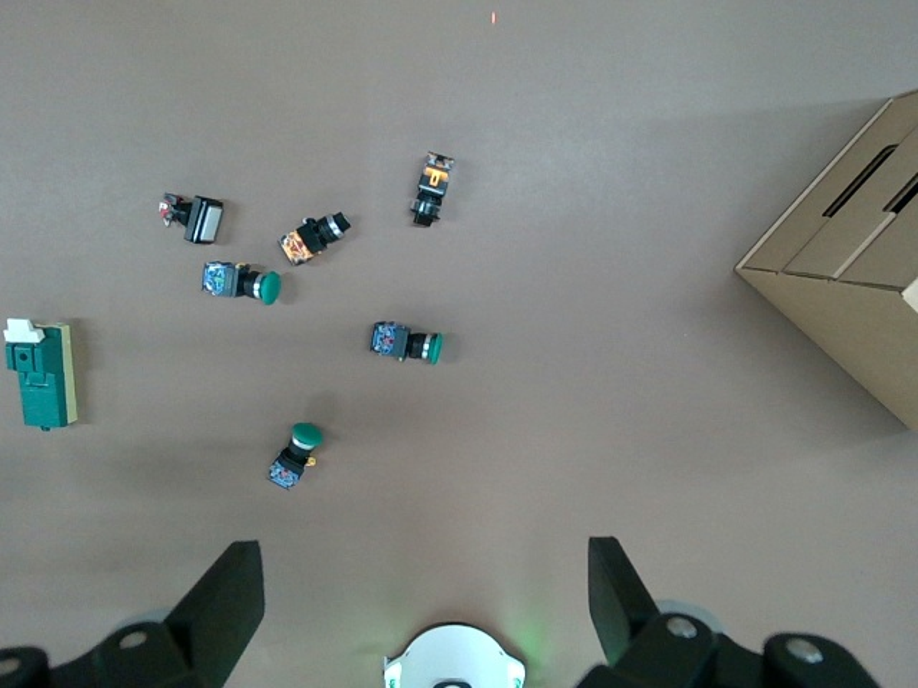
Report the longest visible dimension of the load switch at pixel [42, 376]. Around 12.4 centimeters, longest side.
How far away from the viewer does the load switch at pixel [42, 376] sit? Roughly 62.2 centimeters.
